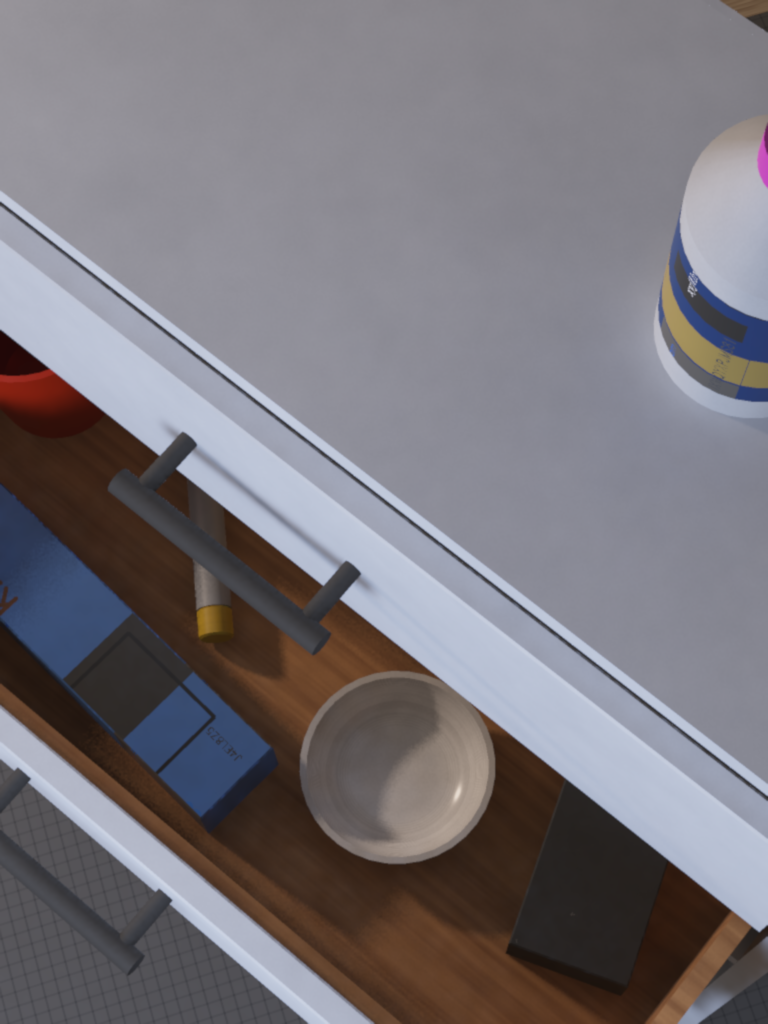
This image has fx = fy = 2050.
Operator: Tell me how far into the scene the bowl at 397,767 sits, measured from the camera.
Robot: 0.937 m.
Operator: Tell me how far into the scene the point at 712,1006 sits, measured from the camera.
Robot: 1.042 m.
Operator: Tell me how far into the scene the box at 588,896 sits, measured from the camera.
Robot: 0.885 m.
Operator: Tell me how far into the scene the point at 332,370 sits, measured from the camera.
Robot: 0.711 m.
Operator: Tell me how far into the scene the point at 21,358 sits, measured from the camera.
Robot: 1.007 m.
